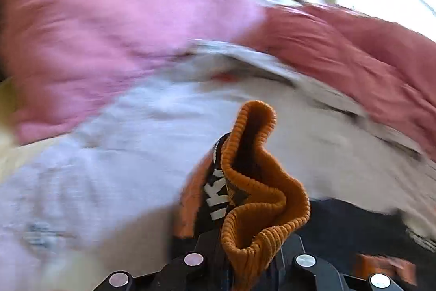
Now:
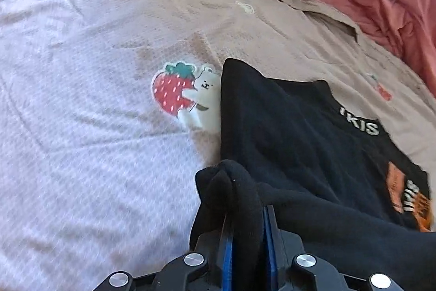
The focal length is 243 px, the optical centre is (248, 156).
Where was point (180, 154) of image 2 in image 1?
hidden
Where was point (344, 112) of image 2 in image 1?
[408, 232]
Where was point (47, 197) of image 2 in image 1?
hidden
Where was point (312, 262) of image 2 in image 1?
on the gripper
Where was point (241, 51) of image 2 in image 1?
[344, 185]
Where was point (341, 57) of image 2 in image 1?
[409, 183]
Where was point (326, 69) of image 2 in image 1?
[399, 197]
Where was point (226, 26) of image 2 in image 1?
[333, 162]
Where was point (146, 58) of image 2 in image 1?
hidden
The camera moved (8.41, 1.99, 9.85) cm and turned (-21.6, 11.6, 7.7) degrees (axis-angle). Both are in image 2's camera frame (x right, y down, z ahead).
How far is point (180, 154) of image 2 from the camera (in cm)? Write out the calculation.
Same point in image 1: hidden, so can't triangulate
Depth by eye ≈ 19.4 cm
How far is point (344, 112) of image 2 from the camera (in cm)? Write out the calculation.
Same point in image 1: (408, 232)
Lens distortion: too large to triangulate
Depth by eye ≈ 31.7 cm
